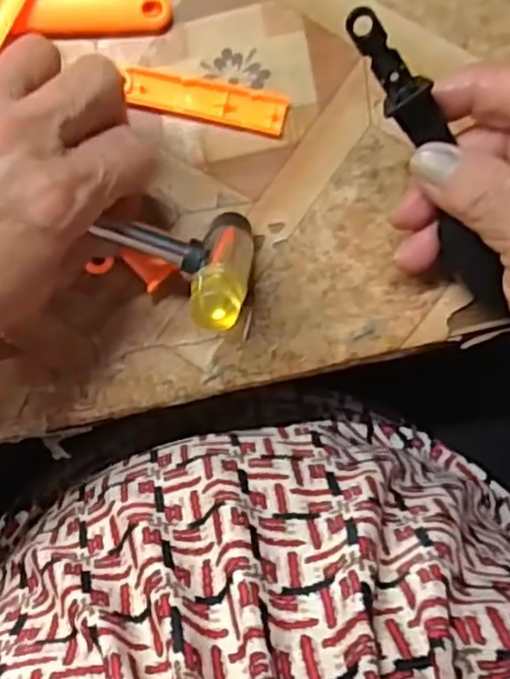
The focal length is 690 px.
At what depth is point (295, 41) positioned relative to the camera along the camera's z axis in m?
0.296

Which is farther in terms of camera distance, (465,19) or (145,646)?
(465,19)

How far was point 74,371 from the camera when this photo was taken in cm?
28.9

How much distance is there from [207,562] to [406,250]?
0.142 meters

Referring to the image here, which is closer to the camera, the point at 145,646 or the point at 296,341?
the point at 145,646

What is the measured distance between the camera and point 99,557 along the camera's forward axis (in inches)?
10.71

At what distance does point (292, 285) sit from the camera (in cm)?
30.0

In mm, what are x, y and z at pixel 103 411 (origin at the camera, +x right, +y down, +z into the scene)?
(-67, 32, 293)

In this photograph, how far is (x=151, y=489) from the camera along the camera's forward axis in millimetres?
302

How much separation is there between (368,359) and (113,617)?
0.149 m

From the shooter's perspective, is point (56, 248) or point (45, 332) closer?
point (56, 248)

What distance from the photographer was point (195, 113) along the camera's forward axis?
291 mm

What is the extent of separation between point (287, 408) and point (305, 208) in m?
0.141

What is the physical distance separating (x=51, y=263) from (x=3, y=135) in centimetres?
4.1

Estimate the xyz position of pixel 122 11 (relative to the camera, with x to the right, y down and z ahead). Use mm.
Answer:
(-55, -131, 285)

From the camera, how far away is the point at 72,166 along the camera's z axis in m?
0.220

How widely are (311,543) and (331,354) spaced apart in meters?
0.081

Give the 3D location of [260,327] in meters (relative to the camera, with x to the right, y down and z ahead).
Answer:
(0.000, -0.004, 0.298)

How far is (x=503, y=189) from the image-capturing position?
24.2cm

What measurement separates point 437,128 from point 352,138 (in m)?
0.048

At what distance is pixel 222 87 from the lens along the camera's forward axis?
29.2cm
